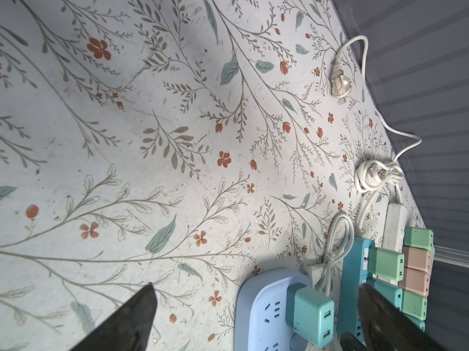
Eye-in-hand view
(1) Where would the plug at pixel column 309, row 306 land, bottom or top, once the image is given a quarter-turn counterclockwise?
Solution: Top.
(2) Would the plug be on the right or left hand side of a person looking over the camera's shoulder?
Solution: Right.
